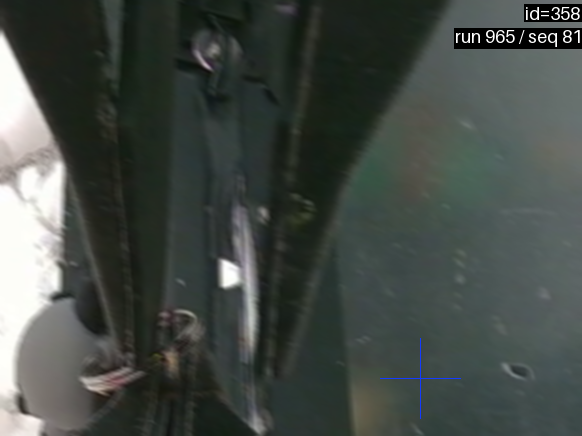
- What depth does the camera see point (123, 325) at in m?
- The depth of point (123, 325) is 0.107 m.
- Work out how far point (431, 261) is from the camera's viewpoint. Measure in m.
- The camera sees point (431, 261) at a depth of 0.470 m.
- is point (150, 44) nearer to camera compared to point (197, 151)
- Yes.
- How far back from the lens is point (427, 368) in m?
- From the viewpoint of this photo, point (427, 368) is 0.437 m away.
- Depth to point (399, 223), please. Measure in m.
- Along the camera's viewing axis, point (399, 223) is 0.465 m out.
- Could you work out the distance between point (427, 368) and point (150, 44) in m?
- The Euclidean distance from point (427, 368) to point (150, 44) measures 0.375 m.
